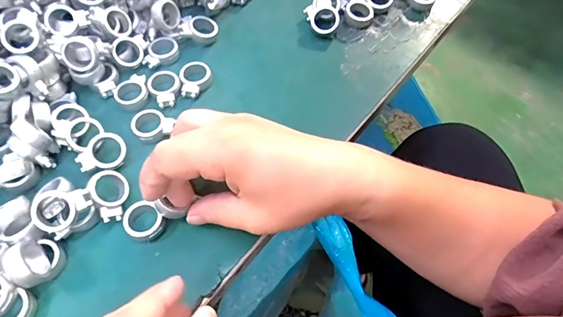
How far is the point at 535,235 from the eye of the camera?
0.805 feet

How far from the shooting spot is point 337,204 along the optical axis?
220 mm

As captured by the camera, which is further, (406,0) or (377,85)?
(406,0)

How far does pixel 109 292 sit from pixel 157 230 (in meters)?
0.045

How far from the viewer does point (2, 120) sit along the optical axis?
282 millimetres

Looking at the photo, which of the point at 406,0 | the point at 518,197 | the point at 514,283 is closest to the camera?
the point at 514,283

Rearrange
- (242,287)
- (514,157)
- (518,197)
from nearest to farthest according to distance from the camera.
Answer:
(518,197) → (242,287) → (514,157)

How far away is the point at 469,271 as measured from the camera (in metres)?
0.274

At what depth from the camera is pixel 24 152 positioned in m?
0.269

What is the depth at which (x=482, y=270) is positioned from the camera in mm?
270

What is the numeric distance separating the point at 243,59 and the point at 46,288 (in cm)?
22.5

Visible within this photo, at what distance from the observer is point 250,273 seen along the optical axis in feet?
1.102

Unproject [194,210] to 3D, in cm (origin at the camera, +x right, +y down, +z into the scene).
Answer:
(-5.5, 3.3, 24.7)

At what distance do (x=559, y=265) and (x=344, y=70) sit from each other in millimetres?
205

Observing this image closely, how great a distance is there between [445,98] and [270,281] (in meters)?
1.086

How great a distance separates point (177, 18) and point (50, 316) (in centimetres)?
25.2

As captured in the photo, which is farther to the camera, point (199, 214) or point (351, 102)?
point (351, 102)

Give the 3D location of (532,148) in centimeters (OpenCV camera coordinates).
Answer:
(73.6, -2.9, 113.2)

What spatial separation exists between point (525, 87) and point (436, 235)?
1.248 m

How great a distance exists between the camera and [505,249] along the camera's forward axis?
0.847 feet

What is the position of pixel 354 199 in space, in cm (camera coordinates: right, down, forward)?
(4.2, 2.3, 22.1)

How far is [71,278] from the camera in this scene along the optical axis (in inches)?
9.53

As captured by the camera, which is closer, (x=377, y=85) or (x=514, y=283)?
(x=514, y=283)
